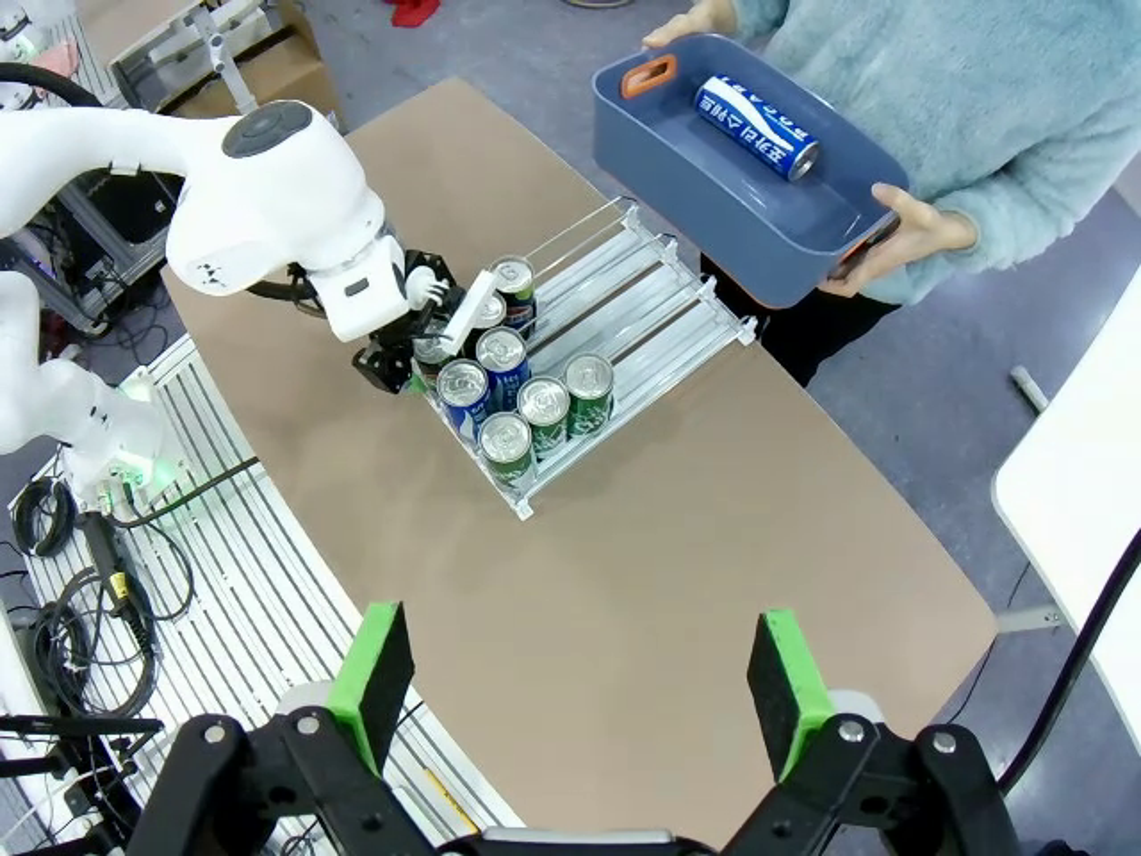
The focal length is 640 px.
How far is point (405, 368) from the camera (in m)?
0.626
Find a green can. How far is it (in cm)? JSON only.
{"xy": [505, 436], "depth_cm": 61.8}
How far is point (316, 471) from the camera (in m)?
0.755
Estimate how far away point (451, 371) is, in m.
0.640
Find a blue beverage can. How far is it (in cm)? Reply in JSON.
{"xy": [460, 382], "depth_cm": 63.4}
